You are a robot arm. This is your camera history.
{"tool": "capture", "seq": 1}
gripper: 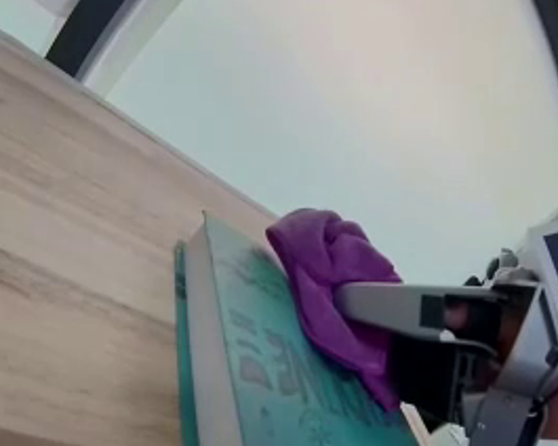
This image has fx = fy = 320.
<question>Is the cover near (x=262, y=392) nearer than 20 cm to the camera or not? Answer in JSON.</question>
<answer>{"answer": true}</answer>
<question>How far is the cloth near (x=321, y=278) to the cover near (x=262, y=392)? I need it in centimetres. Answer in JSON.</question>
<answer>{"answer_cm": 10}</answer>
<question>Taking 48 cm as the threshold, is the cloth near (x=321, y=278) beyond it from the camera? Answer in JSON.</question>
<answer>{"answer": false}</answer>
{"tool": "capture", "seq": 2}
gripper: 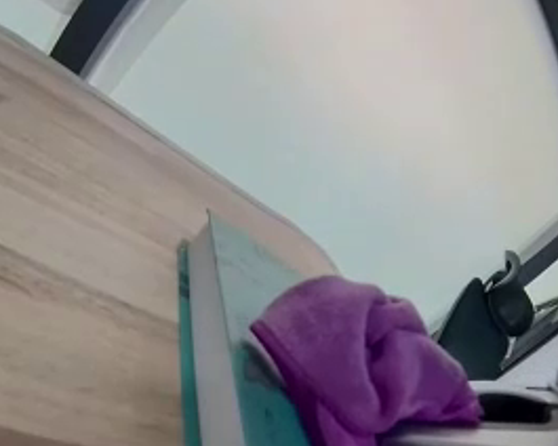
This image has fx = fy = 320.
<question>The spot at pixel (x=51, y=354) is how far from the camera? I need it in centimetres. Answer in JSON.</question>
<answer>{"answer_cm": 9}</answer>
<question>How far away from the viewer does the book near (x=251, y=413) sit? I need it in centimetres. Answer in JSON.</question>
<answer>{"answer_cm": 10}</answer>
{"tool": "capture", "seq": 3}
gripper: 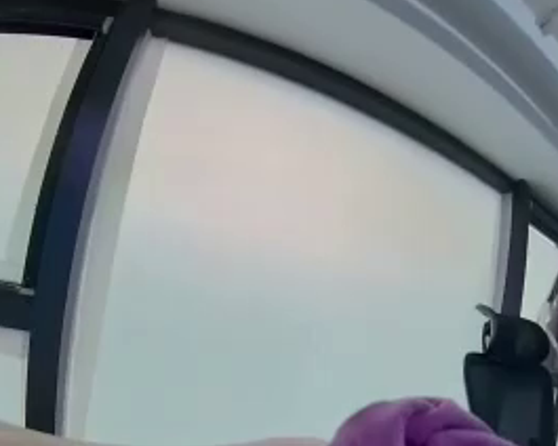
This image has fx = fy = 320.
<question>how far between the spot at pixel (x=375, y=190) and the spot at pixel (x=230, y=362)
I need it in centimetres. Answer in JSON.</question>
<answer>{"answer_cm": 74}</answer>
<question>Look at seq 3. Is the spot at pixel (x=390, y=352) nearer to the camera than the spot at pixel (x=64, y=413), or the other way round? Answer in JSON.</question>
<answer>{"answer": "spot at pixel (x=64, y=413)"}</answer>
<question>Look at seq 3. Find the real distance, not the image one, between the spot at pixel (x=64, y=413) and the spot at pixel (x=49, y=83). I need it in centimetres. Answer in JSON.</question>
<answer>{"answer_cm": 88}</answer>
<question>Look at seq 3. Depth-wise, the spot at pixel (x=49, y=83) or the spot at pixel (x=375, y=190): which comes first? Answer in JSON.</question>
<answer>{"answer": "spot at pixel (x=49, y=83)"}</answer>
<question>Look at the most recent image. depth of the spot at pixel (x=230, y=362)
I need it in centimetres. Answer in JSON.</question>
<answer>{"answer_cm": 81}</answer>
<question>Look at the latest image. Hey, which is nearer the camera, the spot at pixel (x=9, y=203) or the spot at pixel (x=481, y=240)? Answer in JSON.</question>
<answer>{"answer": "spot at pixel (x=9, y=203)"}</answer>
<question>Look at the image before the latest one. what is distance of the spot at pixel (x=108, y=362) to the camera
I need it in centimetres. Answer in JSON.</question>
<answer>{"answer_cm": 11}</answer>
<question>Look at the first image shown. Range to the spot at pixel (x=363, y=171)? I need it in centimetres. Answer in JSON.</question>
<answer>{"answer_cm": 95}</answer>
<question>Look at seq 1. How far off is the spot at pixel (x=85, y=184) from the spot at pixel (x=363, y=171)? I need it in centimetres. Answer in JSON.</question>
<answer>{"answer_cm": 84}</answer>
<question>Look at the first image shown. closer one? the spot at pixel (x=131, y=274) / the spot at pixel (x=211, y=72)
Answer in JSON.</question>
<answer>{"answer": "spot at pixel (x=131, y=274)"}</answer>
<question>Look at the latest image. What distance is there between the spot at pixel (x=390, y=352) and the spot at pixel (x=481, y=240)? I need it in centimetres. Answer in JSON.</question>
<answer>{"answer_cm": 67}</answer>
